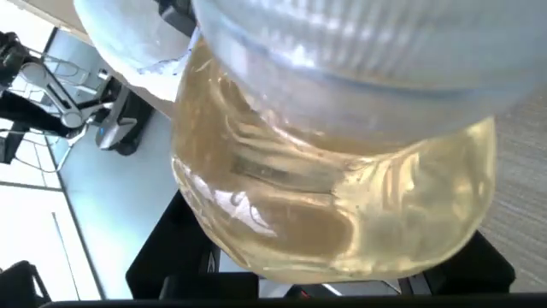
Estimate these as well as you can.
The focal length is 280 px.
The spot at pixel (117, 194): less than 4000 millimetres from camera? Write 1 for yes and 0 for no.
1
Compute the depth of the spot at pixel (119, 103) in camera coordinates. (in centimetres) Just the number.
182
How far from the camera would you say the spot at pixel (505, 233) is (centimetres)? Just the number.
20
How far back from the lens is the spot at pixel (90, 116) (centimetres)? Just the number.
186
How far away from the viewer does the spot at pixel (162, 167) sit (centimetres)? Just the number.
171
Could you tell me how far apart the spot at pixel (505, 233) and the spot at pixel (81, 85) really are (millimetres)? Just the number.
3083
